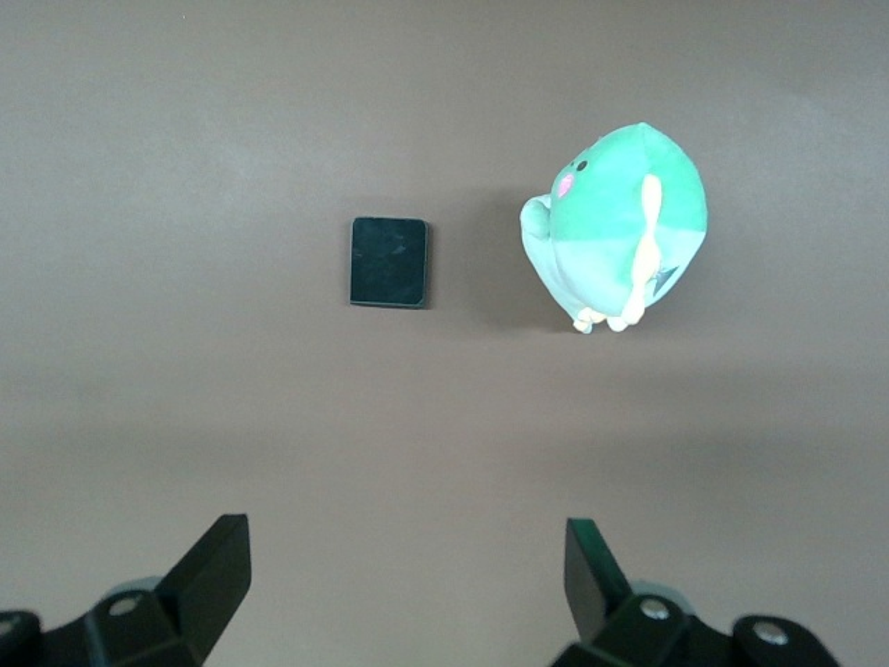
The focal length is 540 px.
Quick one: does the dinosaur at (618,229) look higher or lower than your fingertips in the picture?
higher

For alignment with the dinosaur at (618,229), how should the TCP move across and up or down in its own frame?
right: 12.0 centimetres and up: 10.5 centimetres

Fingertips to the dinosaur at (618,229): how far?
approx. 24.6 centimetres

